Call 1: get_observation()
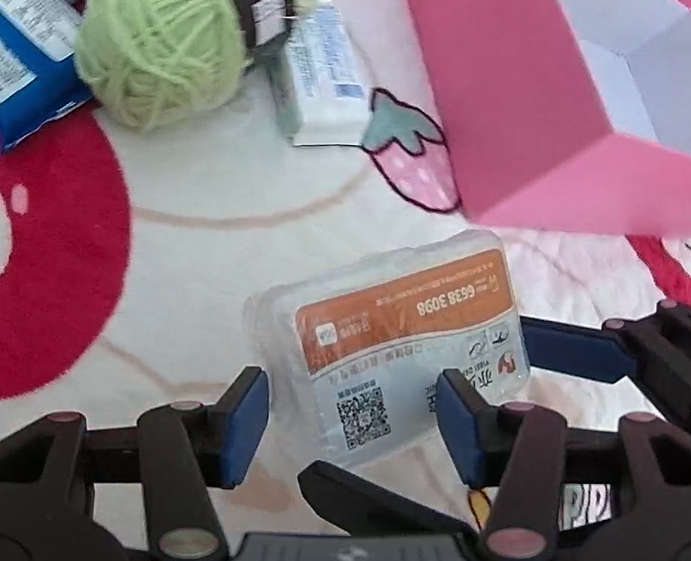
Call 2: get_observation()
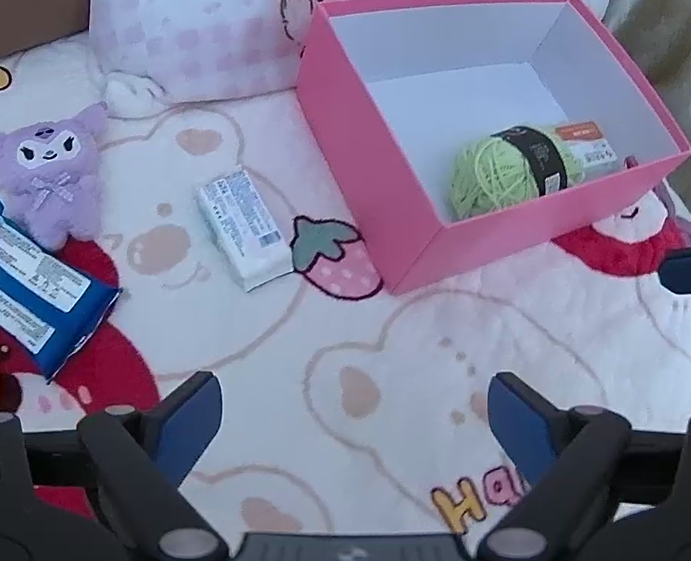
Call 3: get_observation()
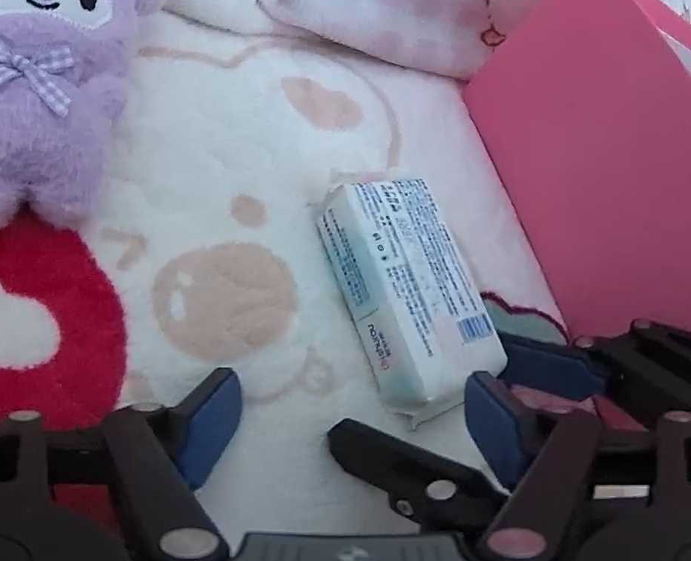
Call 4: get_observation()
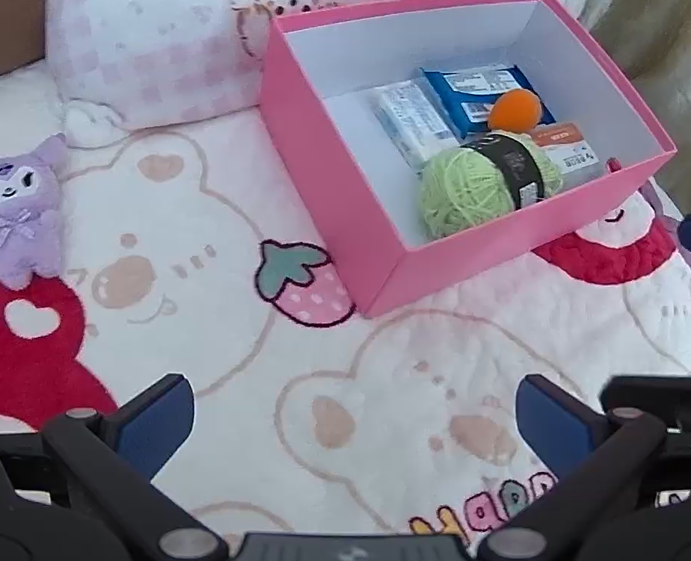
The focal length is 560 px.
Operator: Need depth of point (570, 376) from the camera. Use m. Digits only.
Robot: 0.414
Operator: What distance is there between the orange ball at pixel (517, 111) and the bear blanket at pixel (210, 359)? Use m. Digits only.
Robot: 0.325
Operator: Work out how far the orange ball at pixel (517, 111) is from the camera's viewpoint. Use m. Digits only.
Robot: 0.456
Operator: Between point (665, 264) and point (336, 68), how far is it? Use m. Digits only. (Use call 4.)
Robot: 0.362
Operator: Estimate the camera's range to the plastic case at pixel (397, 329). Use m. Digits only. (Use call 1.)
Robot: 0.156
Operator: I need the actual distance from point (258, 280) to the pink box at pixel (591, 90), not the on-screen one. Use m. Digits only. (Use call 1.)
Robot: 0.173
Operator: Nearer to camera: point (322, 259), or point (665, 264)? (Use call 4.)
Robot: point (322, 259)
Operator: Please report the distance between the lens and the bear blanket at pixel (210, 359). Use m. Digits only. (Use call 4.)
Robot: 0.371
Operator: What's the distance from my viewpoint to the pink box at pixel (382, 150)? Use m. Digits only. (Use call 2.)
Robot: 0.359
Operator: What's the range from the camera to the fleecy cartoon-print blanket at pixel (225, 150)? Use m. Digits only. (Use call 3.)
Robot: 0.193
